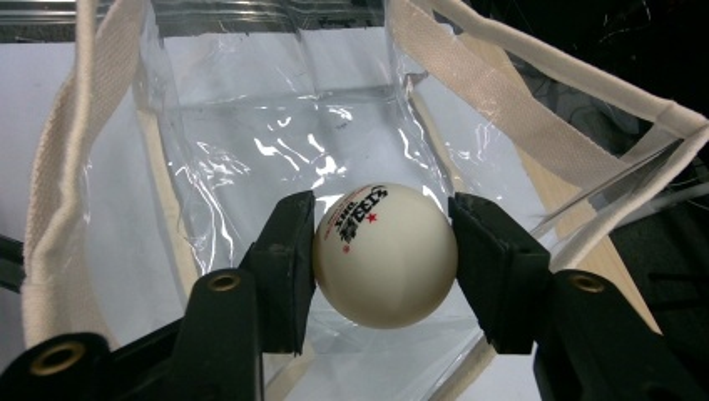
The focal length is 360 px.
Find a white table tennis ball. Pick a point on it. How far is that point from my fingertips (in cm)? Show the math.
Where the fingertips would meet: pixel (382, 221), depth ≈ 11.2 cm
White table tennis ball: pixel (385, 254), depth ≈ 8.5 cm
Ahead = object depth - fingertip depth = 8.5 - 11.2 = -2.7 cm
Right of the fingertips ≈ -0.1 cm
Down from the fingertips ≈ 0.6 cm
Total distance = √(ahead² + right² + down²) = √((-2.7)² + (-0.1)² + 0.6²) = 2.8 cm
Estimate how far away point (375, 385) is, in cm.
26.3
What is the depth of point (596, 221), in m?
0.125
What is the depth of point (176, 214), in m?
0.261
